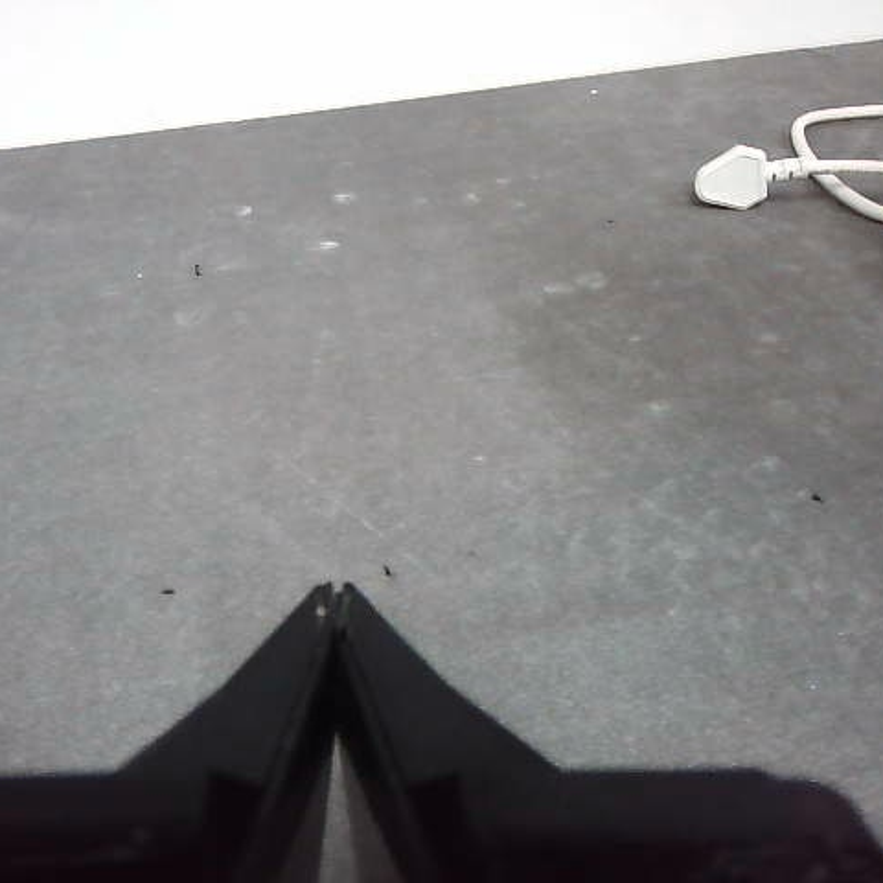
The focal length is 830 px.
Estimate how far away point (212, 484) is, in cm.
32.2
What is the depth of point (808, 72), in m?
0.653
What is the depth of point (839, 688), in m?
0.228
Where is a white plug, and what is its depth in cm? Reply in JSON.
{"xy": [734, 179], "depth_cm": 47.0}
